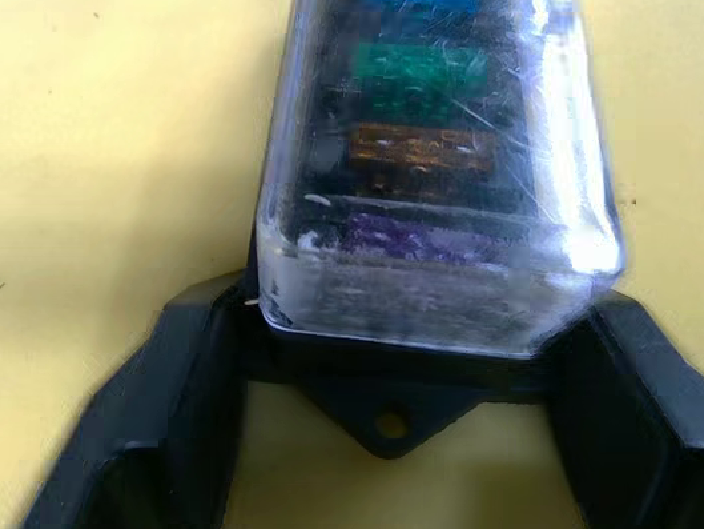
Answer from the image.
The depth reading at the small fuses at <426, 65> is seven centimetres.
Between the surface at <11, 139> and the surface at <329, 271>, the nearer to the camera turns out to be the surface at <329, 271>.
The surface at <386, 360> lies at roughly seven centimetres from the camera.
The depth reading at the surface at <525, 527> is eight centimetres.
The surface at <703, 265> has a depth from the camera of ten centimetres.
